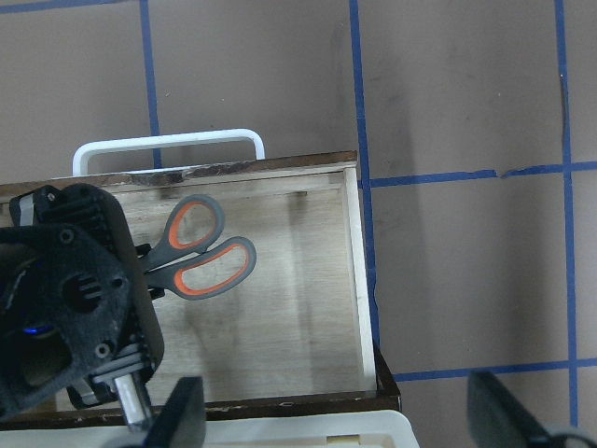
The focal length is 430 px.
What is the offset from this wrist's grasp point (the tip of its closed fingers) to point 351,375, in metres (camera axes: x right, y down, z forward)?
(0.034, 0.079, 0.234)

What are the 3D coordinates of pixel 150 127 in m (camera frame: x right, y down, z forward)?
(-0.173, -0.114, 0.503)

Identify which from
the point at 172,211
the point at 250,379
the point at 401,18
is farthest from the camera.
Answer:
the point at 401,18

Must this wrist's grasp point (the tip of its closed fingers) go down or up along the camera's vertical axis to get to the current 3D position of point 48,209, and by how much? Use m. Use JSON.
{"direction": "up", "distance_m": 0.066}

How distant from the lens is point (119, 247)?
0.22 metres

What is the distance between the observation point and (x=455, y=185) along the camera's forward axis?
505 millimetres

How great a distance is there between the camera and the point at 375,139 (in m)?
0.50

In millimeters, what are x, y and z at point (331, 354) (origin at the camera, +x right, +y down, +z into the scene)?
(29, 117, 395)

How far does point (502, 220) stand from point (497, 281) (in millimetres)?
72

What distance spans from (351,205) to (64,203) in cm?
20.9

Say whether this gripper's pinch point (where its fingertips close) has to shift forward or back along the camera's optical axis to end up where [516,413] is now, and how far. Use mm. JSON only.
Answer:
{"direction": "back", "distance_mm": 45}

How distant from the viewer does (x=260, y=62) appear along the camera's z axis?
1.628 feet

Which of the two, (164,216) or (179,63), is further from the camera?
(179,63)

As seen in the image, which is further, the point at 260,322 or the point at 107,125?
the point at 107,125

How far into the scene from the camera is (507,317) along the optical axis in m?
0.52

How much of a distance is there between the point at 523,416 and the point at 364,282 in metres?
0.23

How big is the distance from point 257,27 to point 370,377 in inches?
15.40

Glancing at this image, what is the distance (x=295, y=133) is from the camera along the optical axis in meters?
0.50

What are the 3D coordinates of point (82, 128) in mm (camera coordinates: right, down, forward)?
(-253, -114, 504)

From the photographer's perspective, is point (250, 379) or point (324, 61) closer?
point (250, 379)

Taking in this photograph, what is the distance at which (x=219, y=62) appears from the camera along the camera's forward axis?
1.629ft

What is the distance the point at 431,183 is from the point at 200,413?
0.42 m

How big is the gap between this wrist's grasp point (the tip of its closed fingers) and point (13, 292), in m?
0.14

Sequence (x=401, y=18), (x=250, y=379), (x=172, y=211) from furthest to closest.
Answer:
(x=401, y=18)
(x=250, y=379)
(x=172, y=211)

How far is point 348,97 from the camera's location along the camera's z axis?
0.50 m

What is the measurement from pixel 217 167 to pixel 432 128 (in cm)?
28.0

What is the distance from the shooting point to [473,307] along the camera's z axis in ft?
1.69
